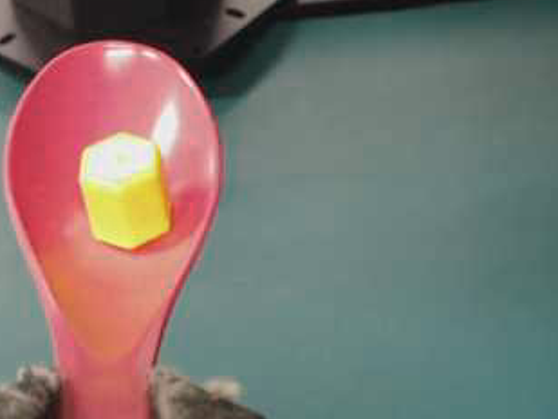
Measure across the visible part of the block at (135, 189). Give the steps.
Actual size ≈ 1.2 cm
Edge pixels: (84, 198), (164, 185)
Size in the image = √((164 − 84)² + (198 − 185)²) = 81 px
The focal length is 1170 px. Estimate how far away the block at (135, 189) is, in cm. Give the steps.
Distance = focal length × actual size / size in the image = 1170 × 1.2 / 81 = 17.3 cm
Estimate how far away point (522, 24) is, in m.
0.651
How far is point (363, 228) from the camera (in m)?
0.556
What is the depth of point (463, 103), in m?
0.610
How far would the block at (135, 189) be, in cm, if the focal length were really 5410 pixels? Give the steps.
Distance = focal length × actual size / size in the image = 5410 × 1.2 / 81 = 80.1 cm
